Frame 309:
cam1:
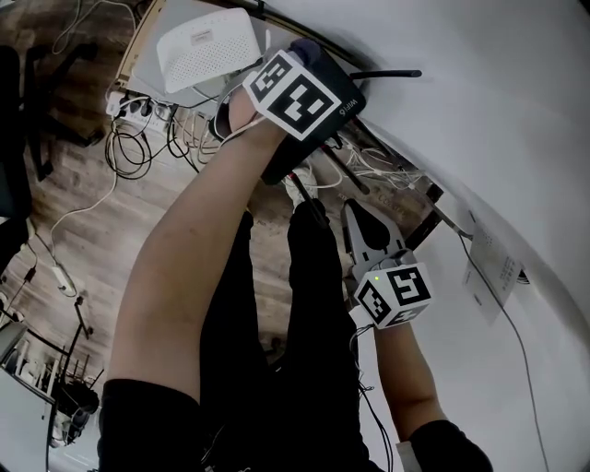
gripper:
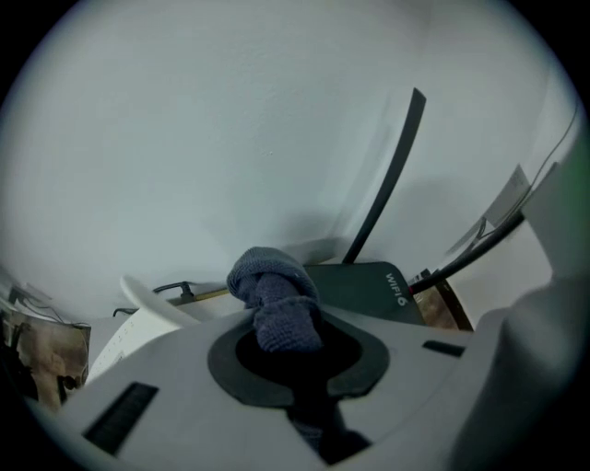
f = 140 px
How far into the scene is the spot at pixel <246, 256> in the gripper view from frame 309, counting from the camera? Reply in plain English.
Looking through the camera, the spot at pixel <246, 256> in the gripper view from frame 309 is about 9.2 centimeters away.
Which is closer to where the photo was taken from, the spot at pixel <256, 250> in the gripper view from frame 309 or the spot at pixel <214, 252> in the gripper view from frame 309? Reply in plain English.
Of the spot at pixel <256, 250> in the gripper view from frame 309 and the spot at pixel <214, 252> in the gripper view from frame 309, the shallower in depth is the spot at pixel <256, 250> in the gripper view from frame 309.
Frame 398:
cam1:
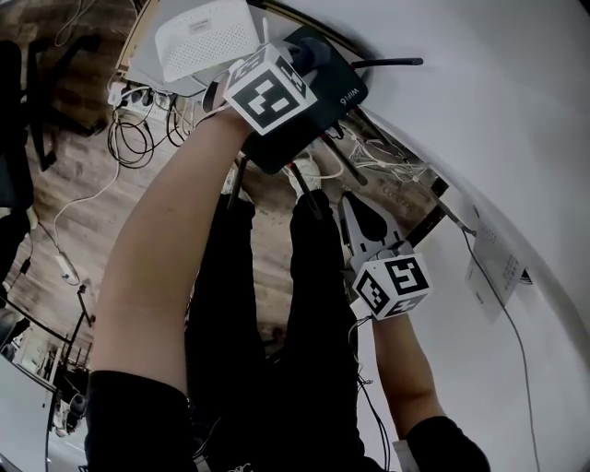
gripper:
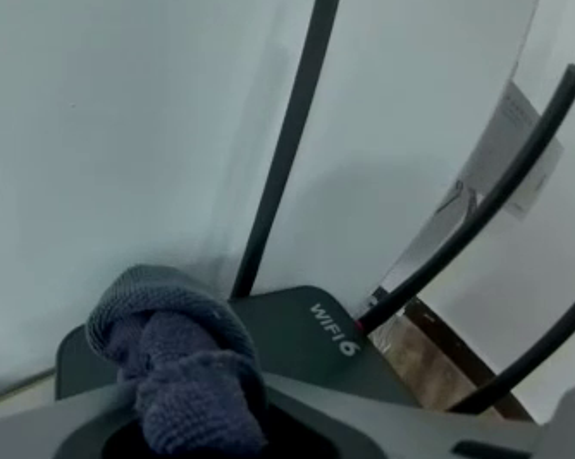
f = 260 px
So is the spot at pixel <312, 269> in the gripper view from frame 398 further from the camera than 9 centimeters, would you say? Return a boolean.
true
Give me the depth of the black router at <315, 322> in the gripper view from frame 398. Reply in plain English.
The z-distance from the camera to the black router at <315, 322> in the gripper view from frame 398 is 16.3 centimeters.
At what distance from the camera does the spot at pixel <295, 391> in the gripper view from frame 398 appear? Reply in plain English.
The distance from the camera to the spot at pixel <295, 391> in the gripper view from frame 398 is 8.9 centimeters.
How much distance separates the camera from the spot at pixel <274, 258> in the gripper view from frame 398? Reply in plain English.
From the lens, the spot at pixel <274, 258> in the gripper view from frame 398 is about 18.8 centimeters away.
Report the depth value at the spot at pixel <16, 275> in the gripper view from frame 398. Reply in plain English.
The spot at pixel <16, 275> in the gripper view from frame 398 sits 9.5 centimeters from the camera.
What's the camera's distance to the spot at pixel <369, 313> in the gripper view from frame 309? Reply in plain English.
The spot at pixel <369, 313> in the gripper view from frame 309 is at a depth of 12.3 centimeters.
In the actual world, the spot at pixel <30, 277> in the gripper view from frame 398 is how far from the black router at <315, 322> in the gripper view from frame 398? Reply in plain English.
The segment joining the spot at pixel <30, 277> in the gripper view from frame 398 and the black router at <315, 322> in the gripper view from frame 398 has a length of 18.1 centimeters.
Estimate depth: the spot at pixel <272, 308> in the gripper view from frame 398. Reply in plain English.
The camera is separated from the spot at pixel <272, 308> in the gripper view from frame 398 by 16.0 centimeters.
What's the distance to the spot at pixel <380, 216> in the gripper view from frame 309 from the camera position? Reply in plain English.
The spot at pixel <380, 216> in the gripper view from frame 309 has a depth from the camera of 14.8 centimeters.
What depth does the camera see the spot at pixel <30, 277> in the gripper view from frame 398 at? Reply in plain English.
Looking through the camera, the spot at pixel <30, 277> in the gripper view from frame 398 is about 10.3 centimeters away.
